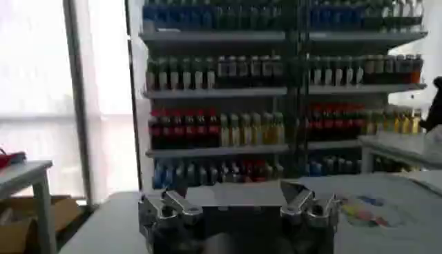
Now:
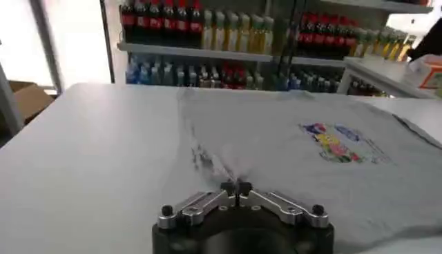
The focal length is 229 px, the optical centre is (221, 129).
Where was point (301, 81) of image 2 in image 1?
[321, 165]
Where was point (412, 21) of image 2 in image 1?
[412, 97]
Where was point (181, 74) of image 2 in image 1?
[204, 172]
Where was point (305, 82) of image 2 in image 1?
[326, 165]
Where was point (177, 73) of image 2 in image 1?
[199, 172]
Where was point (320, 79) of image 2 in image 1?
[340, 160]
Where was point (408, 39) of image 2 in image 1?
[415, 112]
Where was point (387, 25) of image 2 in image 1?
[390, 103]
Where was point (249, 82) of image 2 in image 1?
[270, 172]
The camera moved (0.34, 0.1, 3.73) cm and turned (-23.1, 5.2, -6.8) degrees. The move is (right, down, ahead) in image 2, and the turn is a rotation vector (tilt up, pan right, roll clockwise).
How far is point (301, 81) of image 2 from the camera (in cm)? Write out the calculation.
In image 1: (321, 165)
Lens distortion: small
Without the rotation = (321, 165) rotated by (23.1, -5.2, 6.8) degrees = (298, 82)
Disparity in x = 298 - 301 = -3 px, too small to triangulate
Estimated depth ≈ 151.8 cm
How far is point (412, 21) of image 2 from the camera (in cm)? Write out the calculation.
In image 1: (412, 97)
Lens distortion: small
Without the rotation = (412, 97) rotated by (23.1, -5.2, 6.8) degrees = (408, 23)
Disparity in x = 408 - 412 = -4 px, too small to triangulate
Estimated depth ≈ 164.2 cm
